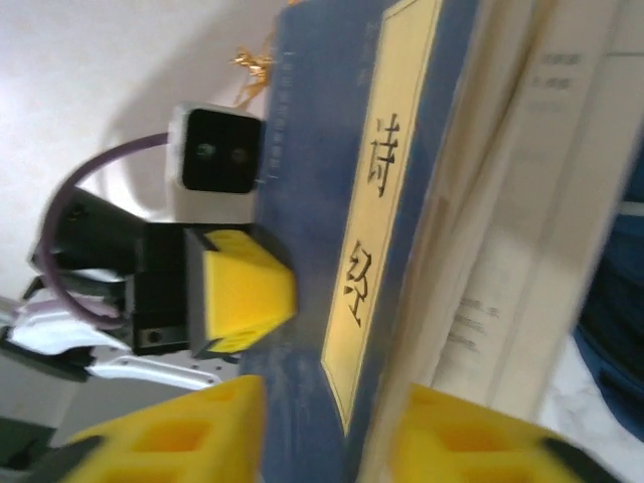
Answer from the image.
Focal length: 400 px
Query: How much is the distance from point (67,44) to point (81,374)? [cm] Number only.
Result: 47.6
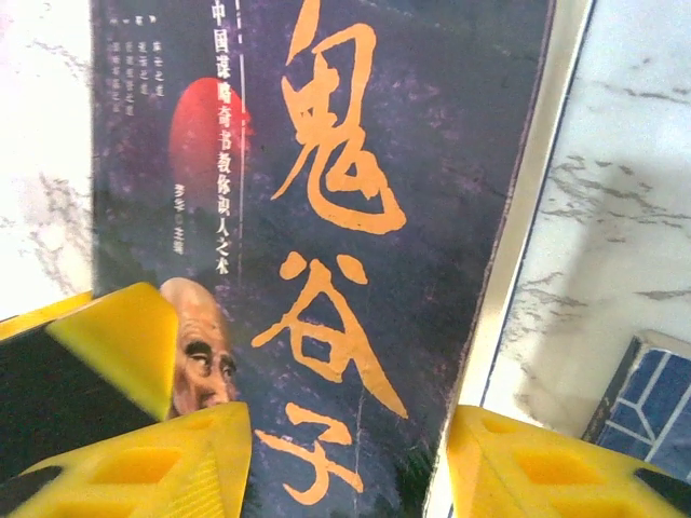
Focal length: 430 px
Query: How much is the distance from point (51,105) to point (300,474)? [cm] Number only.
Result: 18.1
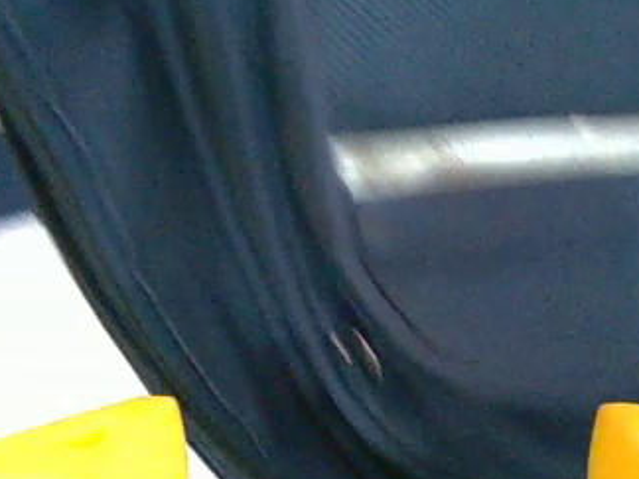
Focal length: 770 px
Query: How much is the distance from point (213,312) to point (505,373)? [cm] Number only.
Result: 6.0
